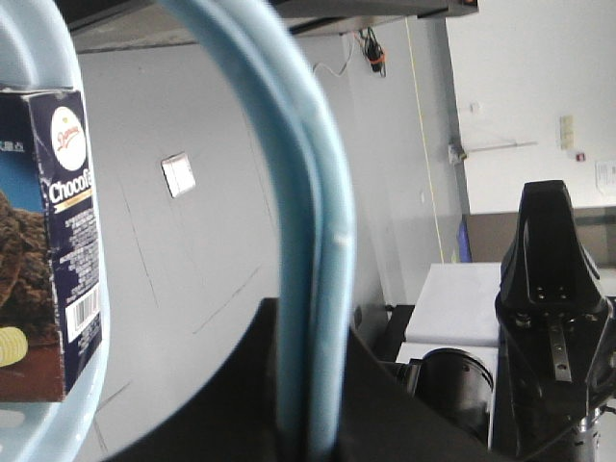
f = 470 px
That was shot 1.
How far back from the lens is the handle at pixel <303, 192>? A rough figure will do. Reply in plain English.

Looking through the camera, the handle at pixel <303, 192> is about 8 cm away.

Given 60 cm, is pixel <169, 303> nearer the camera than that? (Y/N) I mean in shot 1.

N

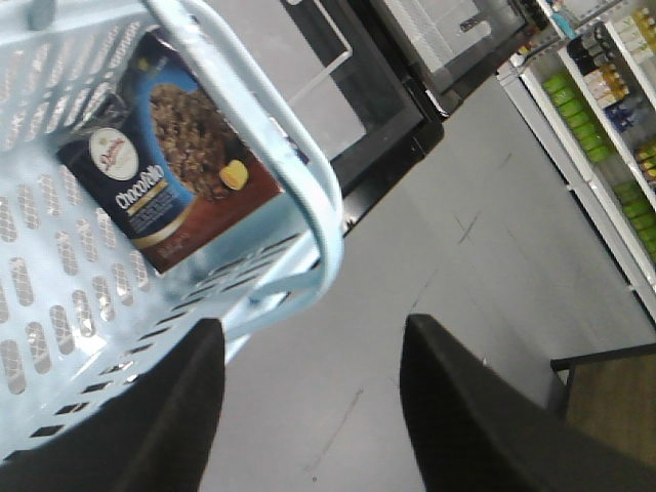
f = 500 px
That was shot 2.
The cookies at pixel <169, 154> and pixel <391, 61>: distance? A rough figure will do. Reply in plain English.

The distance from the cookies at pixel <169, 154> to pixel <391, 61> is 56 cm.

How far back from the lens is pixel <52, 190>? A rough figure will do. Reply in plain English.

As far as I can tell, pixel <52, 190> is 39 cm from the camera.

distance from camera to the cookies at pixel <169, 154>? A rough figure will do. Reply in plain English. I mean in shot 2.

The range from the camera to the cookies at pixel <169, 154> is 37 cm.

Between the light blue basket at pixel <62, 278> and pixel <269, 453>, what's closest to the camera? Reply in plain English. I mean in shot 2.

For the light blue basket at pixel <62, 278> versus pixel <269, 453>, closer to the camera is the light blue basket at pixel <62, 278>.

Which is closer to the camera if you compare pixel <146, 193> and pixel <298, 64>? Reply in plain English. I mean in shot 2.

Of pixel <146, 193> and pixel <298, 64>, the camera is closer to pixel <146, 193>.

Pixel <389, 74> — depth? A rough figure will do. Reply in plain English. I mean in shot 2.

The distance from the camera to pixel <389, 74> comes out to 81 cm.

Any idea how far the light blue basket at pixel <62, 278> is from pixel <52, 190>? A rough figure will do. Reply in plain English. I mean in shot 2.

The segment joining the light blue basket at pixel <62, 278> and pixel <52, 190> has a length of 7 cm.

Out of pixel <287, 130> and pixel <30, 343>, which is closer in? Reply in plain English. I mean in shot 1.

Between pixel <287, 130> and pixel <30, 343>, the lens is nearest to pixel <287, 130>.

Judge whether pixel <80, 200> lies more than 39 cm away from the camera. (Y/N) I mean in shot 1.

N

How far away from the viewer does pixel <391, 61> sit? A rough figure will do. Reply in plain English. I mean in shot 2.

The z-distance from the camera to pixel <391, 61> is 83 cm.

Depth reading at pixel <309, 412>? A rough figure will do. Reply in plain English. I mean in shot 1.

Pixel <309, 412> is at a depth of 8 cm.

